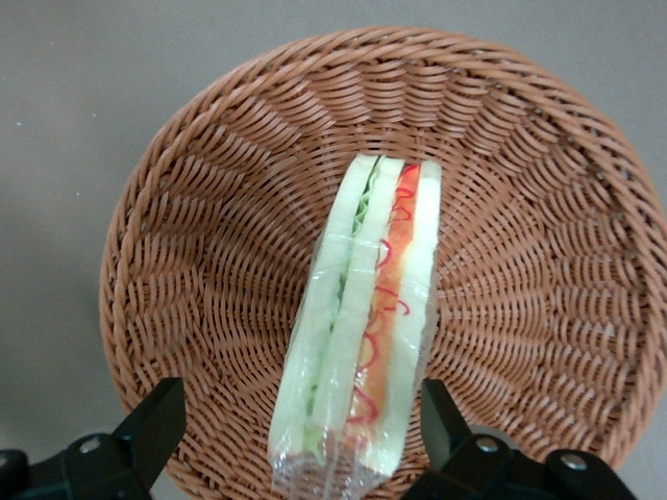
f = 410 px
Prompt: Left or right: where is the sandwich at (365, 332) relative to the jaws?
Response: right

